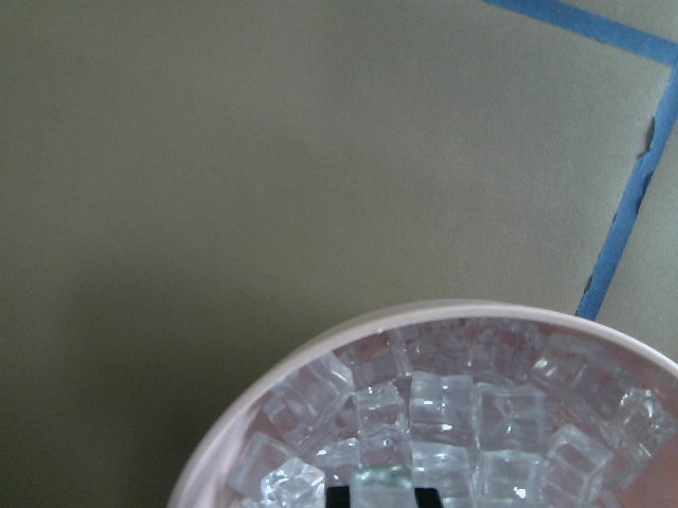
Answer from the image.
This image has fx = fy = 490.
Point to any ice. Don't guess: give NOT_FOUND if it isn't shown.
(445,407)
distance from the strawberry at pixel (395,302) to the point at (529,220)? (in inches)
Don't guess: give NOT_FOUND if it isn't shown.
NOT_FOUND
